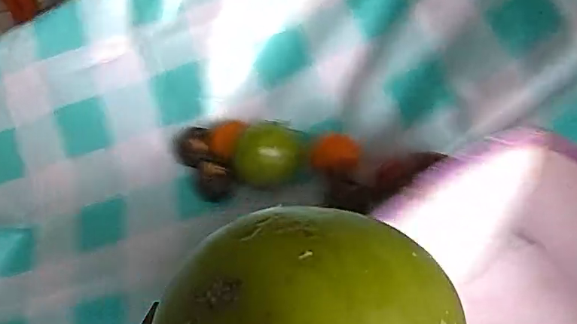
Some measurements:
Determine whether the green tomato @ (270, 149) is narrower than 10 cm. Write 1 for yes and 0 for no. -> 1
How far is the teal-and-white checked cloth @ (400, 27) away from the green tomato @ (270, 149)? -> 16.8 cm.
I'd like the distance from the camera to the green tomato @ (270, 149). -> 39.7 cm.
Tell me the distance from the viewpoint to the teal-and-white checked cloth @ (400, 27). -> 40.7 cm.
